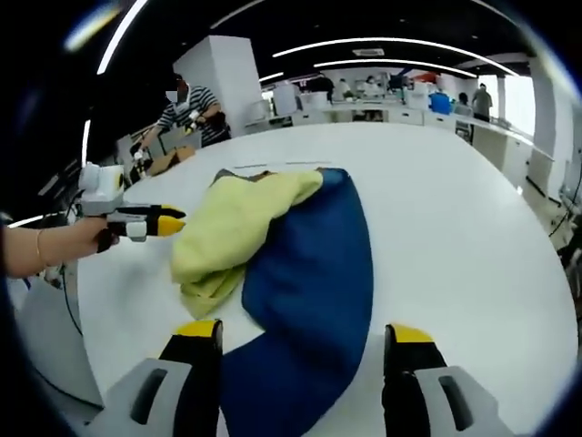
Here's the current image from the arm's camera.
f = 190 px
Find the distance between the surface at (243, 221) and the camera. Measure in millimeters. 186
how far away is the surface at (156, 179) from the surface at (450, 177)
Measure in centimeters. 120.5
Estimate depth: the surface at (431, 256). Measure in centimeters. 15.9
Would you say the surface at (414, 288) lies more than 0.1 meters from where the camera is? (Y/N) Y.
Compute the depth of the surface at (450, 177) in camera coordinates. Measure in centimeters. 26.6
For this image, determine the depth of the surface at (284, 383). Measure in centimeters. 10.2
